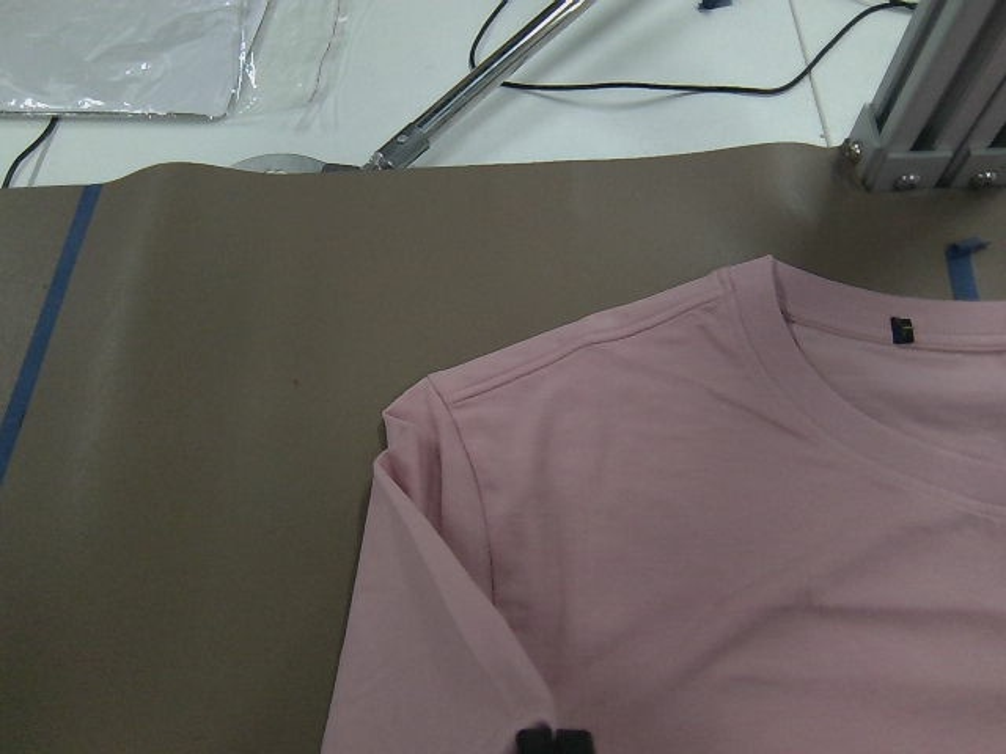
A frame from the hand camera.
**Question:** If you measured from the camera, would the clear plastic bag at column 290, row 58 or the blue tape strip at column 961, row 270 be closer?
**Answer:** The blue tape strip is nearer the lens.

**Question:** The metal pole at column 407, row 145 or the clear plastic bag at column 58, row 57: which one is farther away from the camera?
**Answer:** I think the clear plastic bag.

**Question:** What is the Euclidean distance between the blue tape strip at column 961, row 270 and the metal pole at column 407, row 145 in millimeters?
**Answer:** Around 320 millimeters, point to point.

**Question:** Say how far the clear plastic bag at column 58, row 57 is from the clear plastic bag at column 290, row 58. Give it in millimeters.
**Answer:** My estimate is 186 millimeters.

